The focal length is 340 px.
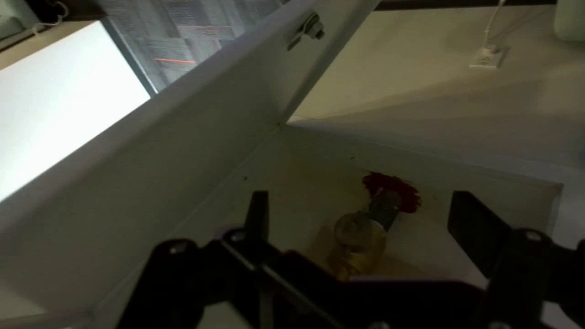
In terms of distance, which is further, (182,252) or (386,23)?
(386,23)

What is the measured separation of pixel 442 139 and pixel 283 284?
0.74 metres

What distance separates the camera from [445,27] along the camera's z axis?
1.03 m

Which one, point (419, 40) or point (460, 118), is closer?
point (460, 118)

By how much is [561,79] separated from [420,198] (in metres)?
0.46

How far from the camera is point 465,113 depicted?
30.55 inches

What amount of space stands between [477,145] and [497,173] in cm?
14.5

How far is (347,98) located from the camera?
0.94 meters

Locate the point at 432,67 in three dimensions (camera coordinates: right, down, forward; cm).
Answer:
(37.8, -27.0, 92.3)

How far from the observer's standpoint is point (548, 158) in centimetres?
63.6

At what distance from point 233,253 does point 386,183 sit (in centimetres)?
59.4

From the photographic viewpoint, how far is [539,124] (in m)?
0.69

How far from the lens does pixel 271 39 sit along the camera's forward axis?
0.753ft

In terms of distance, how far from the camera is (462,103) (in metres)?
0.80

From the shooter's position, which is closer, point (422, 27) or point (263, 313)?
point (263, 313)

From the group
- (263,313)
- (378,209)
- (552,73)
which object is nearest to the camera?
(263,313)

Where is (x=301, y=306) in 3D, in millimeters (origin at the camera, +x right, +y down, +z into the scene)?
(2, 34, 81)

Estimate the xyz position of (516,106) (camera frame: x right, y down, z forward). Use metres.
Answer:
(0.491, -0.133, 0.744)

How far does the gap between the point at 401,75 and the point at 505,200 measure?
0.47 meters

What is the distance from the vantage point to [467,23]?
102.0 centimetres

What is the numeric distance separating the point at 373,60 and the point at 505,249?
39.57 inches

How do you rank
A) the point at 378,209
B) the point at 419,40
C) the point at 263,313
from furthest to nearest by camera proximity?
1. the point at 419,40
2. the point at 378,209
3. the point at 263,313

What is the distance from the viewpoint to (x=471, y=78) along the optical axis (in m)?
0.85
